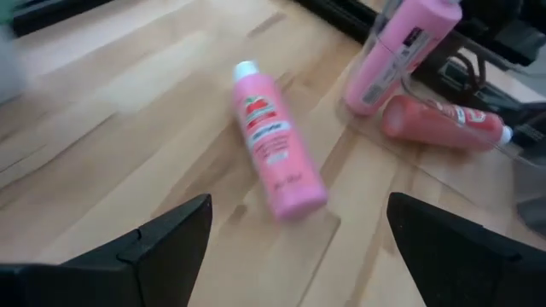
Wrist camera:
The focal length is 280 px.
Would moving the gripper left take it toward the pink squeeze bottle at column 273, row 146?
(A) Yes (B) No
(A)
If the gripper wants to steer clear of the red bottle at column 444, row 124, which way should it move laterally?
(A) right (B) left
(B)
